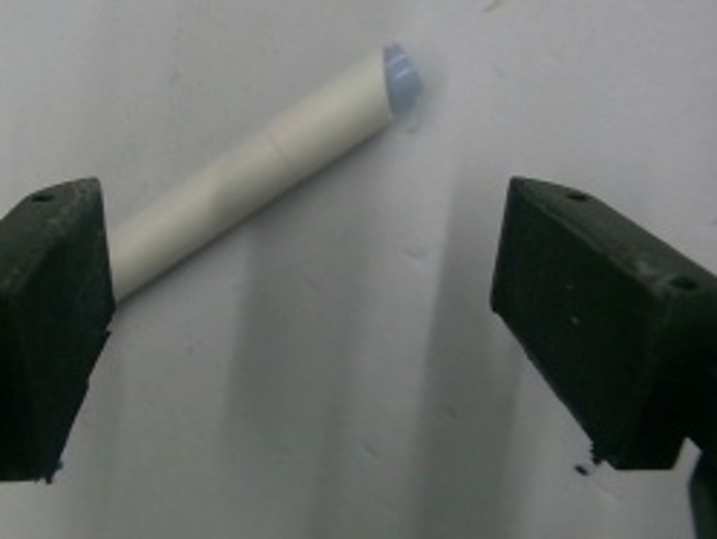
How far from the short white stick seen at (251,168) is point (447,174) (cm)? No need to be exact.
I'd say 4cm.

Can you measure point (67,528) to point (712,407) (cm)? No need to be exact.
roughly 13cm

Estimate the distance that separates point (182,33) and point (70,451). Report lengths in cm. No need to be exact.
Looks like 9cm.

Measure the straight-line distance from point (338,200) to point (122,301). Report lengths in cm. No need to be exact.
Straight line: 5cm.

Which is more close to camera, point (70,451) or point (712,407)?
Point (712,407) is closest.

distance camera the short white stick seen at (251,168)
Report lengths in cm. No need to be exact.
Its depth is about 12cm.

